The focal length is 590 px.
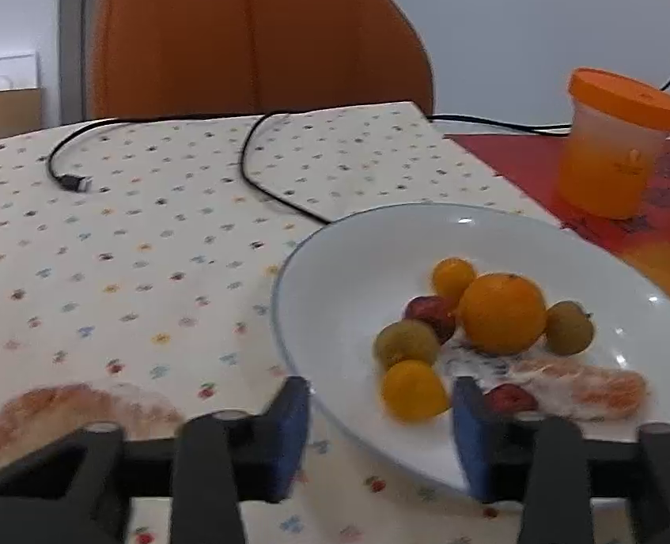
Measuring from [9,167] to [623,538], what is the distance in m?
0.46

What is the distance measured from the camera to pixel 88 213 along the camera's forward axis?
1.162ft

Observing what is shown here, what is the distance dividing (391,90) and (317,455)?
2.026 feet

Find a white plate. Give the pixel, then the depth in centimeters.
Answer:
(667, 325), 27.0 centimeters

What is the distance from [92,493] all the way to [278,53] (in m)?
0.69

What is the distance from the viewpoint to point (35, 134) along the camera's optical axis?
442 mm

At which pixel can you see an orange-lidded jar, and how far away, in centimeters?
(619, 151), 42.1 centimeters

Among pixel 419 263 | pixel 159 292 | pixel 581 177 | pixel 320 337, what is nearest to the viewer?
pixel 320 337

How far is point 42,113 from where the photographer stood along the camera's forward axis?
1.46m

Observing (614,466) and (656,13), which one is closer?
(614,466)

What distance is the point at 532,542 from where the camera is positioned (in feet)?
0.21

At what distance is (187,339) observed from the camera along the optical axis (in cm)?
26.9

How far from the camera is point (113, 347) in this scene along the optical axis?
260 mm

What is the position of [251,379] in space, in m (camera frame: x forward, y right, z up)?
(0.254, -0.037, -0.047)

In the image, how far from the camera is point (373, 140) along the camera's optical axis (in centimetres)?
51.8

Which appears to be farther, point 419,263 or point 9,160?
point 9,160

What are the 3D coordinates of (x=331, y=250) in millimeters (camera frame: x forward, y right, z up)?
(291, -2, 11)

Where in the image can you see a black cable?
(243, 166)

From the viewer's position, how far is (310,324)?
25.2 centimetres

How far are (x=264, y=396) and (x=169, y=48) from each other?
1.447ft
